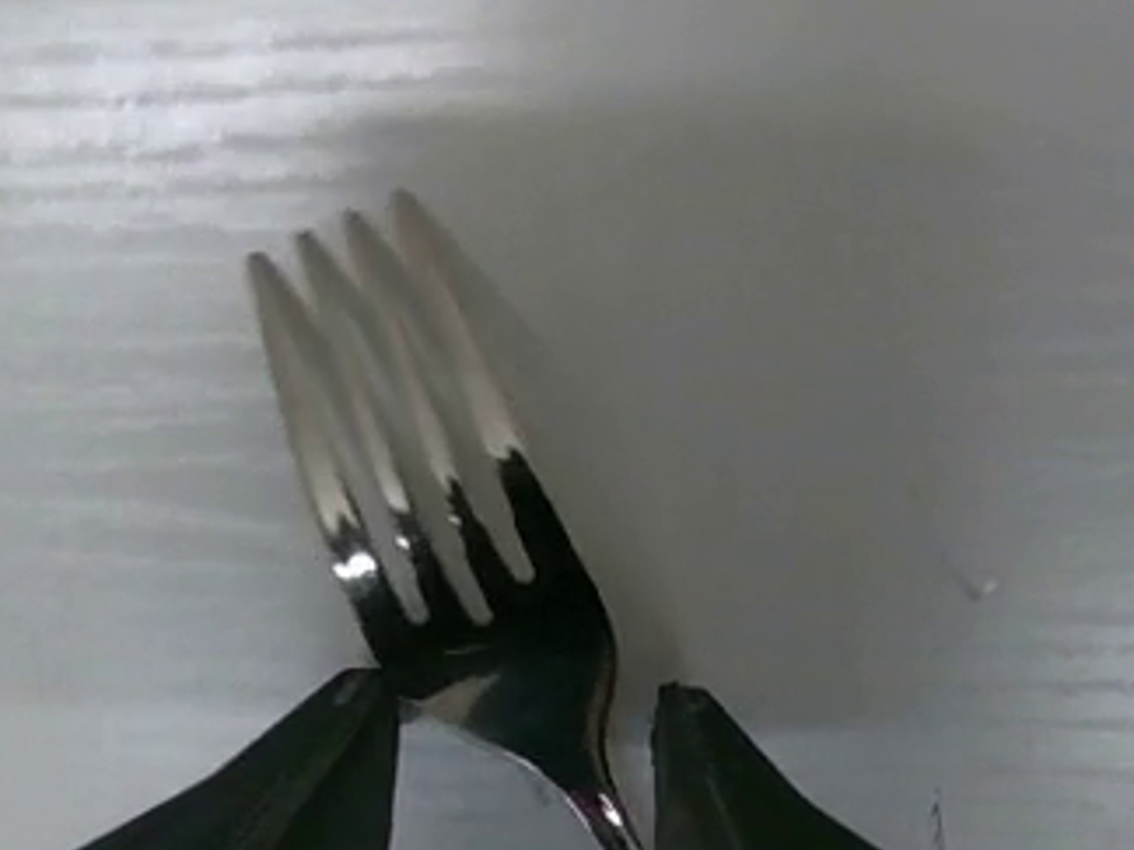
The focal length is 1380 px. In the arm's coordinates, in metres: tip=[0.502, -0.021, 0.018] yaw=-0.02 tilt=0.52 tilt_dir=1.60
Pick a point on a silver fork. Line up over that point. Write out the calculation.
Silver fork: pixel (456, 568)
Where the gripper would land: (514, 708)
Offset right in the image ~ -0.006 m
Offset up in the image ~ 0.017 m
Image right, in the arm's axes = (cos(yaw), sin(yaw)) = (cos(-0.02), sin(-0.02)) = (1.000, -0.020)
Image up, in the arm's axes = (-sin(yaw), cos(yaw)) = (0.020, 1.000)
Move = offset right * image right + offset up * image up = -0.006 * (1.000, -0.020) + 0.017 * (0.020, 1.000) = (-0.006, 0.017) m
Target = tip + move = (0.502, -0.021) + (-0.006, 0.017) = (0.496, -0.004) m
Distance to move = sqrt((-0.006)**2 + 0.017**2) = 0.018 m
Lined up to begin with (within 0.02 m)? 0.018 < 0.02, so yes
